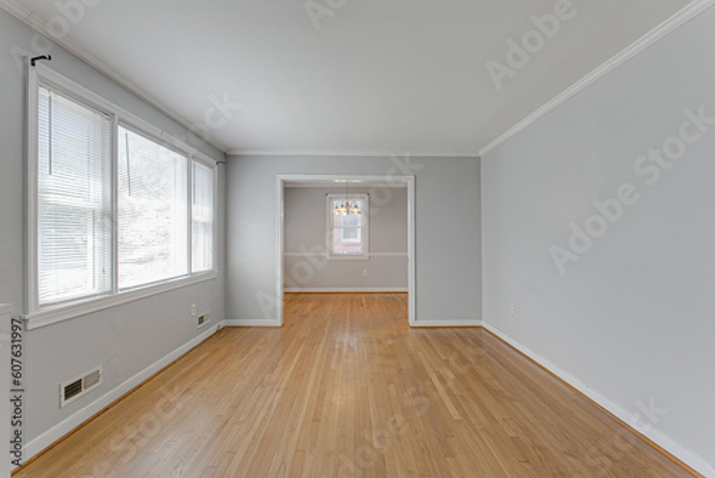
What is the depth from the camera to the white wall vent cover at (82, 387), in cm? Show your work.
Opposite edges: (59, 397), (102, 371)
True size parallel to the image plane ≈ 33.8 cm
Size in pixels = √((102 − 59)² + (397 − 371)²) = 50 px
Focal length ≈ 330 px
Depth = focal length × true size / size in pixels = 330 × 33.8 / 50 = 223.1 cm
